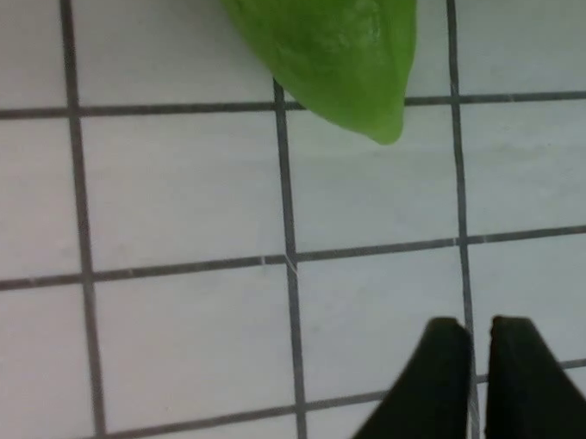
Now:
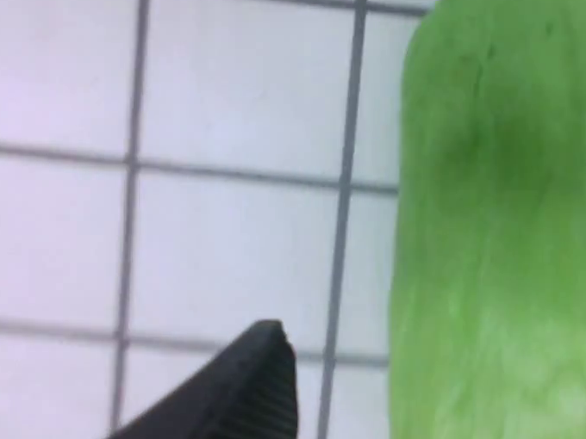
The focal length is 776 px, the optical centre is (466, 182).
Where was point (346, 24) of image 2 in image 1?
out of view
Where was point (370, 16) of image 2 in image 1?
out of view
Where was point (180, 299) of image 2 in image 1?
out of view
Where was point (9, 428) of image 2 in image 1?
out of view
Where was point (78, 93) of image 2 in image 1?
out of view
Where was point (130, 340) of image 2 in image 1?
out of view
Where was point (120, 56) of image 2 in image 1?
out of view
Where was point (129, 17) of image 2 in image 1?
out of view
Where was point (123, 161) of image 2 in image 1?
out of view
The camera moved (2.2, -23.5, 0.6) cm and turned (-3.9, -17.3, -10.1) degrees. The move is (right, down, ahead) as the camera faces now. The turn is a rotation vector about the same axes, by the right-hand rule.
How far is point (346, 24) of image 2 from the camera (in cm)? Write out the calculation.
In image 1: out of view, so can't triangulate
Depth by eye ≈ 17.5 cm
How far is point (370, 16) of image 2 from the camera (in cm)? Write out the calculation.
In image 1: out of view, so can't triangulate
Depth by eye ≈ 17.5 cm
